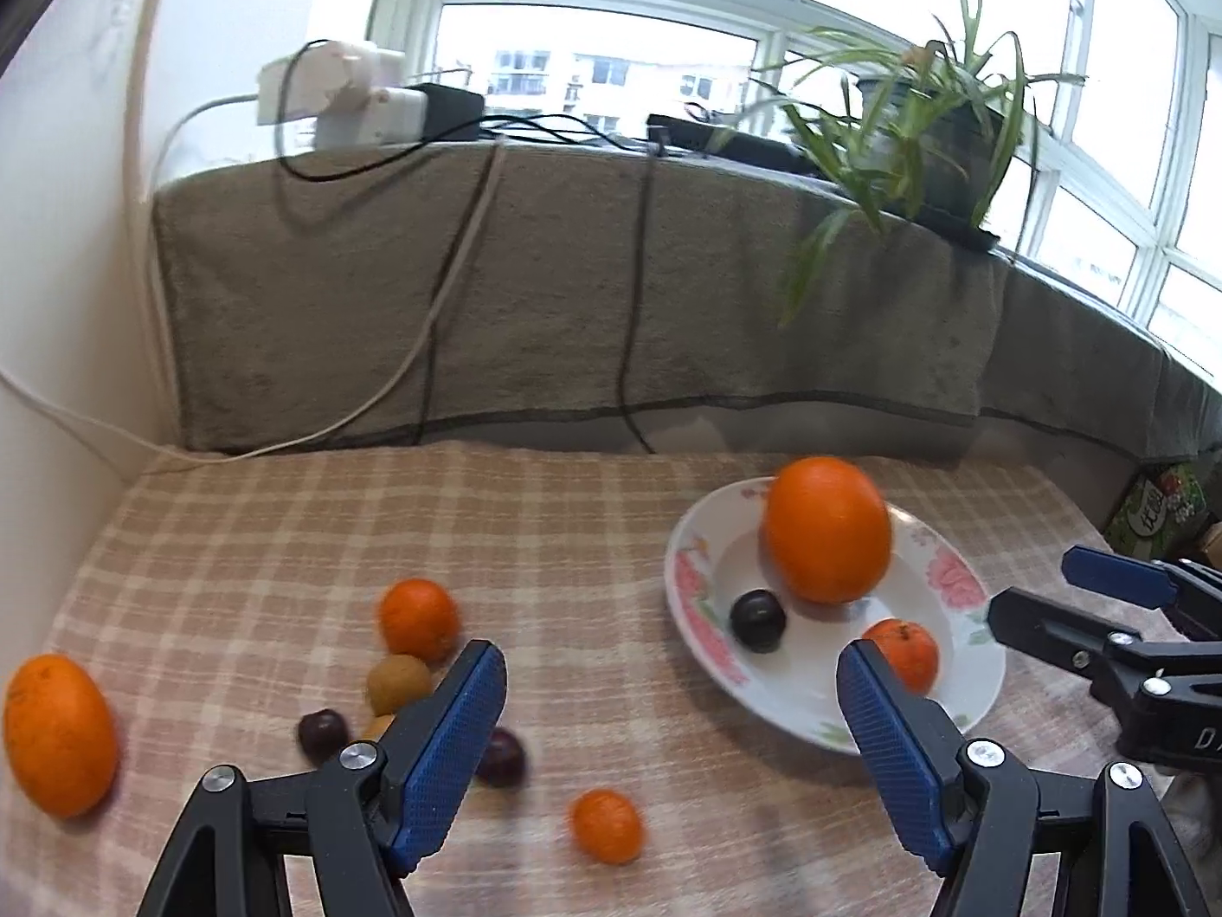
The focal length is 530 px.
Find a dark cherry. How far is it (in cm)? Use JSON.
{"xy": [501, 768], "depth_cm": 16.7}
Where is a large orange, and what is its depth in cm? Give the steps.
Location: (828, 533)
Endpoints: (827, 457), (827, 603)
Span in the image = 603 − 457 = 146 px
Actual span ≈ 7.2 cm
Depth = focal length × actual span ÷ span in the image = 530 × 7.2 ÷ 146 = 26.1 cm
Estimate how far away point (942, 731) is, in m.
0.08
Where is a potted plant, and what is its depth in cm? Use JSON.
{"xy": [958, 154], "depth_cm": 29.5}
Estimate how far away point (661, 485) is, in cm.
34.1
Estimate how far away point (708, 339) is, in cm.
34.9
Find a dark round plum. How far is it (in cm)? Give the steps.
Location: (756, 616)
Endpoints: (758, 590), (758, 652)
Span in the image = 652 − 590 = 62 px
Actual span ≈ 2.9 cm
Depth = focal length × actual span ÷ span in the image = 530 × 2.9 ÷ 62 = 24.8 cm
